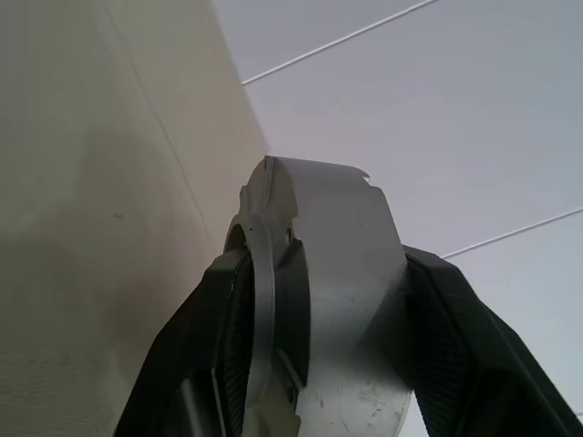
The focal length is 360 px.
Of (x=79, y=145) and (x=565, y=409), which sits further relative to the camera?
(x=79, y=145)

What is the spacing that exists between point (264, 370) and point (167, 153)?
169mm

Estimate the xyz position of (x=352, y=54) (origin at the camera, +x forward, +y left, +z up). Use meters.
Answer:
(0.515, -0.090, 0.243)

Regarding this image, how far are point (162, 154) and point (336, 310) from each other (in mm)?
169

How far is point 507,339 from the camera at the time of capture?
0.06 metres

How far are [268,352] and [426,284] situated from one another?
37 mm

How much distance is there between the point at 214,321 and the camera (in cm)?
6.5

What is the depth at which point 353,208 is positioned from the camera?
0.09 meters

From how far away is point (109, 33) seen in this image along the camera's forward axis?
7.73 inches

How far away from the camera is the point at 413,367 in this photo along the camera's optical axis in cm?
7.6

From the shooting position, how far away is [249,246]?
8.8 cm

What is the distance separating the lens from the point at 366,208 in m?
0.09

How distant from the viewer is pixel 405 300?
0.08 m

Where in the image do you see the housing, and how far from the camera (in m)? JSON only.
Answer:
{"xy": [328, 301], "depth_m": 0.071}

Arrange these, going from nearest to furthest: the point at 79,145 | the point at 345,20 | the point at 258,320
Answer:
the point at 258,320, the point at 79,145, the point at 345,20

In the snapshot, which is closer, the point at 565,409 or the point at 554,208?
the point at 565,409

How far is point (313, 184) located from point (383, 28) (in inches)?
20.02

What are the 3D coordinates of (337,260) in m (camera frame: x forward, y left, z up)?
(0.076, -0.010, -0.008)
